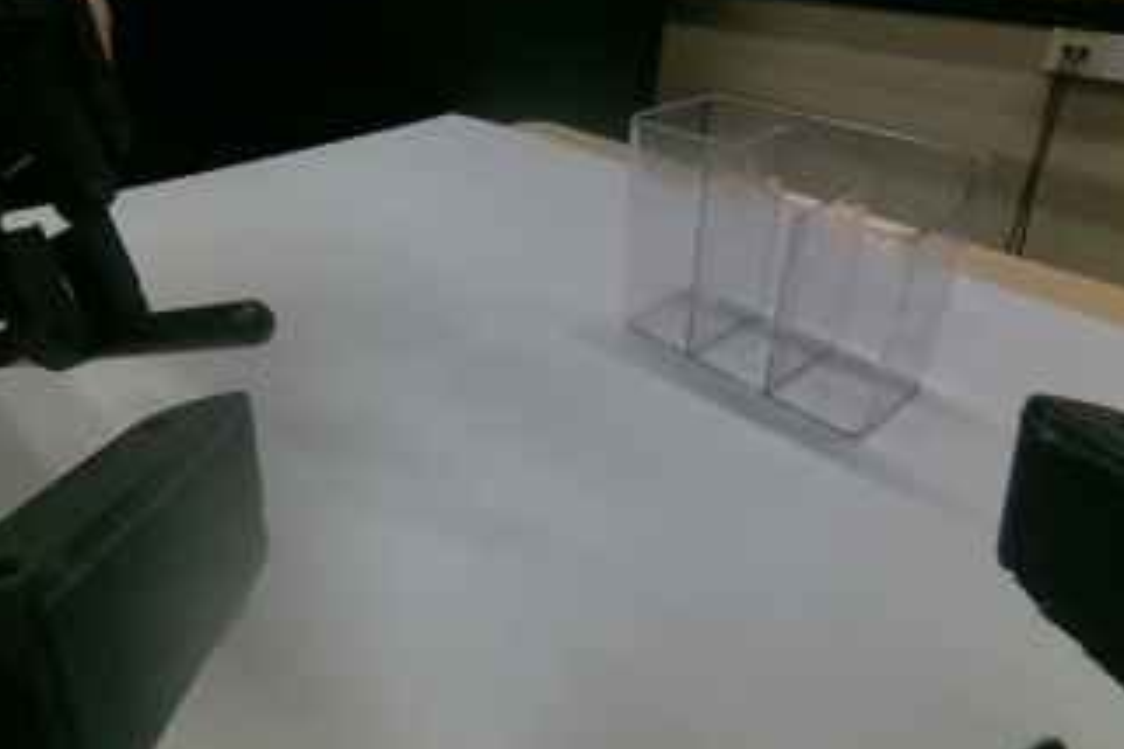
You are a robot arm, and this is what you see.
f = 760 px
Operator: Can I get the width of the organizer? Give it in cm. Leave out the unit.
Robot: 13.0
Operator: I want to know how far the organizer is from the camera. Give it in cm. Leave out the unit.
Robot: 27.4
